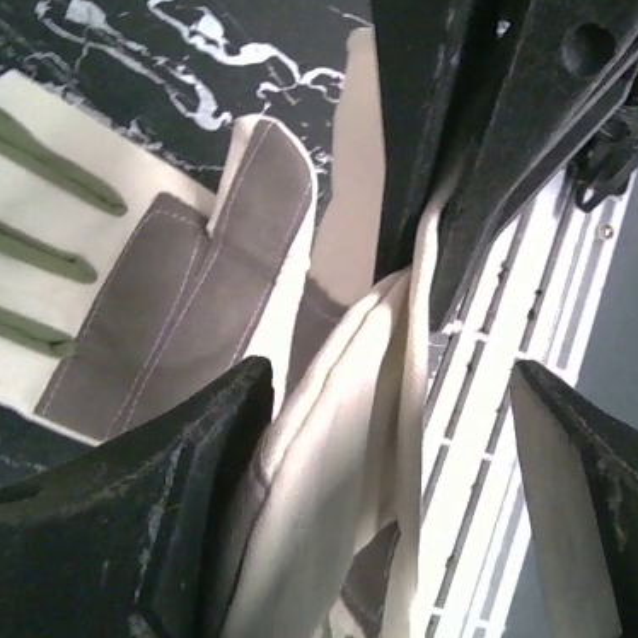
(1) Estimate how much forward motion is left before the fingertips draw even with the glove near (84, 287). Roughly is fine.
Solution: Along the gripper's pointing direction, the glove near (84, 287) lies ahead of the fingertips by 5 inches.
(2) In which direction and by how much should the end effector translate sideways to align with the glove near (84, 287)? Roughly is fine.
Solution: Laterally, the glove near (84, 287) lies away from the gripper tips by 6 inches left.
